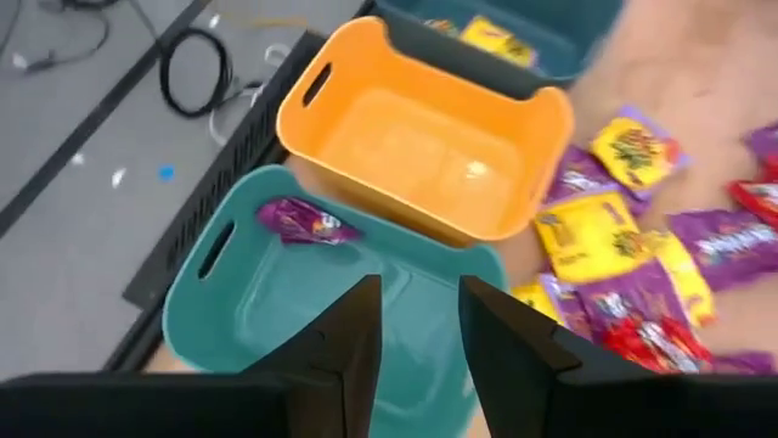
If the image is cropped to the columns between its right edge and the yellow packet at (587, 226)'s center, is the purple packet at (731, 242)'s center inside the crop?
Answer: yes
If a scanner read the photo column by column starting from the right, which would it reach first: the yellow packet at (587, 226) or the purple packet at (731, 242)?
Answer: the purple packet
